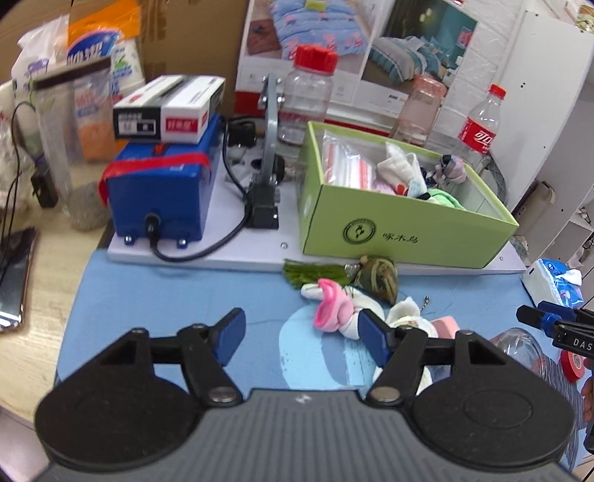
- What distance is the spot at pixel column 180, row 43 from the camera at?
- 31.2 cm
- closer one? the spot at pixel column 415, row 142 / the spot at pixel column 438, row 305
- the spot at pixel column 438, row 305
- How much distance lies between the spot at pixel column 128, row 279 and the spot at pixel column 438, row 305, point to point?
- 34.0 cm
